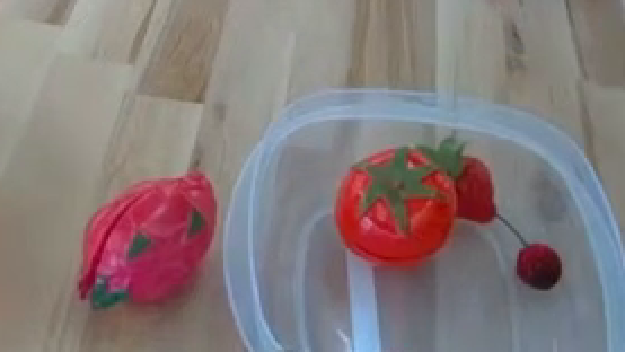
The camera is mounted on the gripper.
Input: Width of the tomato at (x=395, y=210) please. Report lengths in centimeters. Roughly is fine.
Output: 6 cm
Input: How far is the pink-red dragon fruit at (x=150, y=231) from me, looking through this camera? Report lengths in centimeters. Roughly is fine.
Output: 30 cm
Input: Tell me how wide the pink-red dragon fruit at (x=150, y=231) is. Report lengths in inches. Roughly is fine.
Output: 2 in
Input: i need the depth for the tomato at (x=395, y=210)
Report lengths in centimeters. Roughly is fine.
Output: 33 cm
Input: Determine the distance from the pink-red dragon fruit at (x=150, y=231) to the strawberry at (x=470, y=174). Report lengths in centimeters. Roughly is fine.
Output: 16 cm
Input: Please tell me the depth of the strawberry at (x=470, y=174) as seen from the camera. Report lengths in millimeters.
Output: 356 mm
